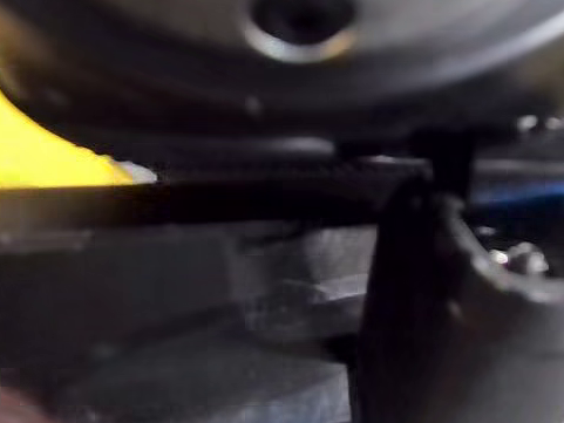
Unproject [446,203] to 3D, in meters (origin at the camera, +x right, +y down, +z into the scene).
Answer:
(0.024, -0.001, 0.050)

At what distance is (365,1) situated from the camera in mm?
44

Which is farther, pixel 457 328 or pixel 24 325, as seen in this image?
pixel 24 325

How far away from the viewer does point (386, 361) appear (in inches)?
2.38

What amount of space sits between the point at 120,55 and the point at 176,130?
1.1 cm

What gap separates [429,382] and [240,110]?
5.0 centimetres

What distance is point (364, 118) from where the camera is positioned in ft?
0.165

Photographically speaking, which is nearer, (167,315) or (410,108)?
(410,108)

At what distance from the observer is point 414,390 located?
5.5 cm

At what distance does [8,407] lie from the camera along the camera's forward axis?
0.235 ft

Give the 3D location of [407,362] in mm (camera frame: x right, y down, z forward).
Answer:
(21, 25, 55)

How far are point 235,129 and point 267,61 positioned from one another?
0.011 meters

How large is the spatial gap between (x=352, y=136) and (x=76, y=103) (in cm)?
3.9

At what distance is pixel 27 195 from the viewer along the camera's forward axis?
6.6 centimetres

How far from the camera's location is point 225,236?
0.063m

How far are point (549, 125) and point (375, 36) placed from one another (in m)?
0.030

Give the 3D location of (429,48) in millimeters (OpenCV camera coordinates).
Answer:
(18, -19, 44)

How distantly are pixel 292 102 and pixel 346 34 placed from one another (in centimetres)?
1.0

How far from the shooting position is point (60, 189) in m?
0.065

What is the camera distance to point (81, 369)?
7.4 cm
